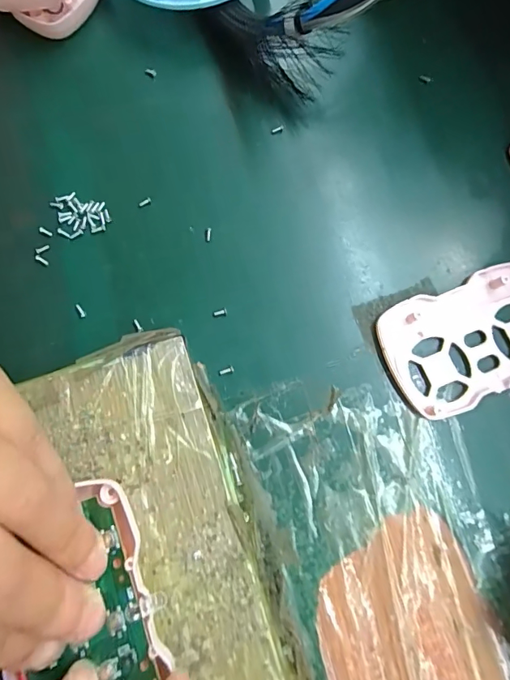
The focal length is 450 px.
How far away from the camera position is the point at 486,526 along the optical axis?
0.720 feet

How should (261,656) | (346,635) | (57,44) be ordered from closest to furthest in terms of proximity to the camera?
(261,656) → (346,635) → (57,44)

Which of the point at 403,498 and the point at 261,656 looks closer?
the point at 261,656

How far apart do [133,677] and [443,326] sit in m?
0.18

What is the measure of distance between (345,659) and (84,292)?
0.19 meters

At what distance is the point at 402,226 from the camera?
0.24m

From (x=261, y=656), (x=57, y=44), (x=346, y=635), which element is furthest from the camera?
(x=57, y=44)

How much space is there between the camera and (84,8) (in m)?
0.23

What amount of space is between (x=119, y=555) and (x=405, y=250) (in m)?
0.19

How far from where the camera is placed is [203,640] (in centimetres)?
18.4

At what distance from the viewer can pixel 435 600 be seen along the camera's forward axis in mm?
216

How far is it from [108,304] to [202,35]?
161 millimetres

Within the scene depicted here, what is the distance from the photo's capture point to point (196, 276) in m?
0.22

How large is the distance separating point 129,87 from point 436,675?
0.31 metres

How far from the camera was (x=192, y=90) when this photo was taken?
0.768 feet

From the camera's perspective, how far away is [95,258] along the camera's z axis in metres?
0.22

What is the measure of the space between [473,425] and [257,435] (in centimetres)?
10.0

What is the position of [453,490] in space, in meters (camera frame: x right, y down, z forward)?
(0.087, 0.062, 0.220)

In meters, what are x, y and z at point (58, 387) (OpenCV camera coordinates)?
(-0.081, 0.016, 0.189)

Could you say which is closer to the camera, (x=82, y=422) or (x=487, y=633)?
(x=82, y=422)

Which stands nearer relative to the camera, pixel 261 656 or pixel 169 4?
pixel 261 656

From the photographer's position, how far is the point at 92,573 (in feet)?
0.53

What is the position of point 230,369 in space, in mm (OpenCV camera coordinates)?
(-12, 11, 217)
